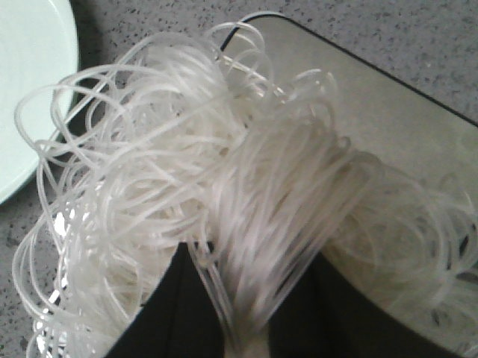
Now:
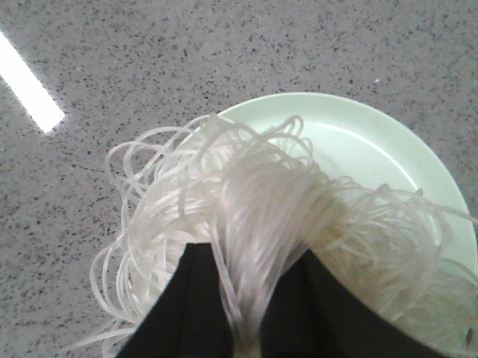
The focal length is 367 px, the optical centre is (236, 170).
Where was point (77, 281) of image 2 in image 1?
out of view
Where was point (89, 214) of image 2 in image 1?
out of view
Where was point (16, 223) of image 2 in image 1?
out of view
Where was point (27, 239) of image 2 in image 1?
out of view
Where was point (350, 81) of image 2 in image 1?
out of view
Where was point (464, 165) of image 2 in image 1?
out of view
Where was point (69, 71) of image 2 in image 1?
out of view
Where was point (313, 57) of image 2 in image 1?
out of view
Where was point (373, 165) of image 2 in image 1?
out of view
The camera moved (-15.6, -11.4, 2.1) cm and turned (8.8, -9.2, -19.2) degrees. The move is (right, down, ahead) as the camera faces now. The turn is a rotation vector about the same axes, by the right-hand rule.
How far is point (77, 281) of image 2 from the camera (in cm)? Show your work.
In image 1: out of view, so can't triangulate
Estimated depth ≈ 23.0 cm
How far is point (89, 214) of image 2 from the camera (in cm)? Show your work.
In image 1: out of view, so can't triangulate
Estimated depth ≈ 24.2 cm
